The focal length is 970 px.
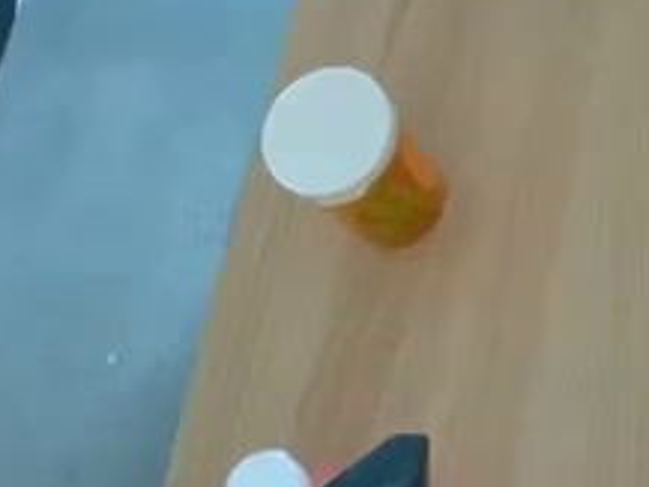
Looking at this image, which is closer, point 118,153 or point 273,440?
point 273,440

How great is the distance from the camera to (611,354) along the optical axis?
0.322 m

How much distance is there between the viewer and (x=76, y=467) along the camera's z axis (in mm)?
1458

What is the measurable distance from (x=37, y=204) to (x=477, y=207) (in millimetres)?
1395

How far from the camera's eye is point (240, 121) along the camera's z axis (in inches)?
60.89

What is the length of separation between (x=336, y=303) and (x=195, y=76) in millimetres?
1293

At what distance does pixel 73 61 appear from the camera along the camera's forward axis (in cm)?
173.0

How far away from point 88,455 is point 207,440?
3.775 ft

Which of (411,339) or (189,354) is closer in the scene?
(411,339)

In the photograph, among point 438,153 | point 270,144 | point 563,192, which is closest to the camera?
point 270,144

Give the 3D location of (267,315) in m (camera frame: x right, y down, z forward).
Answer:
(-0.020, 0.028, 0.378)

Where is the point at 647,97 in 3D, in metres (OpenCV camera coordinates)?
(0.119, -0.054, 0.347)

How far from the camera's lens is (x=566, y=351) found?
0.329m

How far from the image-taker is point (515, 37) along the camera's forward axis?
0.376m

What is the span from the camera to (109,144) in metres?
1.637

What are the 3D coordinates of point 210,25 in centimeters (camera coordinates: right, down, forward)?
(-17.4, -34.9, 163.5)

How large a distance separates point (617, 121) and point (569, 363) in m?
0.092

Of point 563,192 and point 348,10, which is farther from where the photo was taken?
point 348,10

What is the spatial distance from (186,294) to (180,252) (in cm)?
7.0

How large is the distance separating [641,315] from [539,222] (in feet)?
0.169

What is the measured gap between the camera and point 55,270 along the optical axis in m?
1.595

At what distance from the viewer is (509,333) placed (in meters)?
0.339

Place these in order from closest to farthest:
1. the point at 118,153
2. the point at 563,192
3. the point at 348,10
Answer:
the point at 563,192 → the point at 348,10 → the point at 118,153
